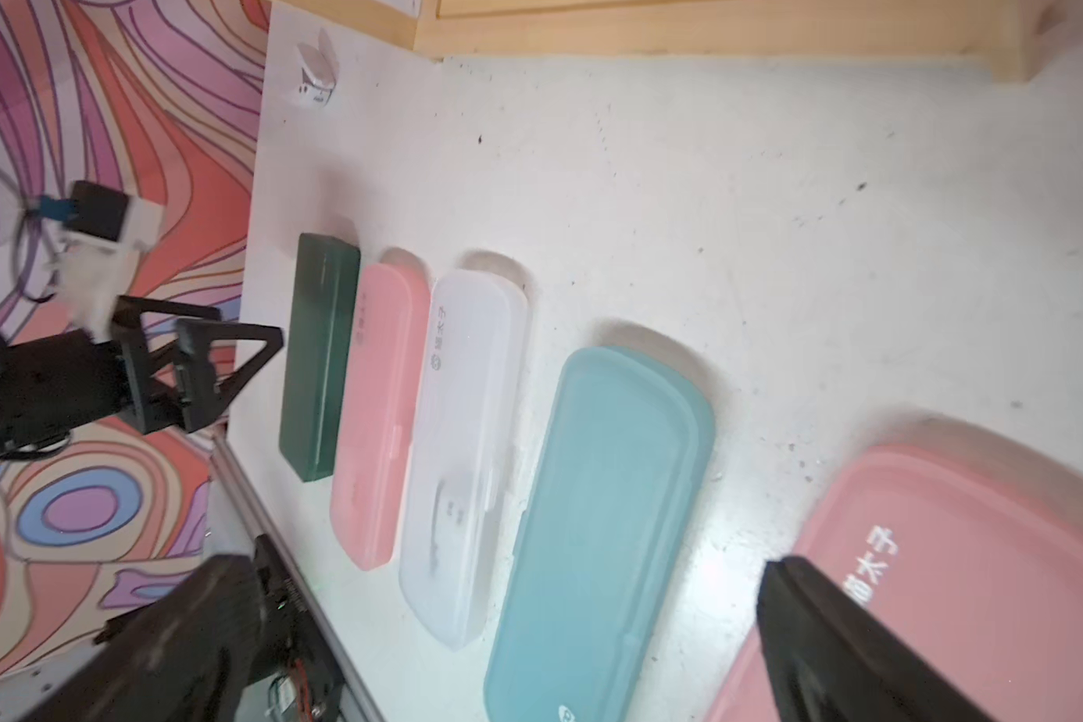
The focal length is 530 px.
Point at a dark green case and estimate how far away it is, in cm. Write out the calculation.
Pixel: (325, 284)
Edge pixels: (302, 480), (331, 237)
Apparent span = sqrt((331 - 302)^2 + (480 - 237)^2) = 245 px
Real span ≈ 19.9 cm
Depth = focal length * real span / apparent span = 530 * 19.9 / 245 = 43.0 cm
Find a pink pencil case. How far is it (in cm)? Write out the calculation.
Pixel: (387, 337)
Edge pixels: (355, 564), (398, 265)
Apparent span = sqrt((398 - 355)^2 + (564 - 265)^2) = 302 px
Real span ≈ 21.9 cm
Depth = focal length * real span / apparent span = 530 * 21.9 / 302 = 38.4 cm
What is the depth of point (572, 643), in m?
0.26
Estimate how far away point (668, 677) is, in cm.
23.6
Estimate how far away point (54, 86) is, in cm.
53.4
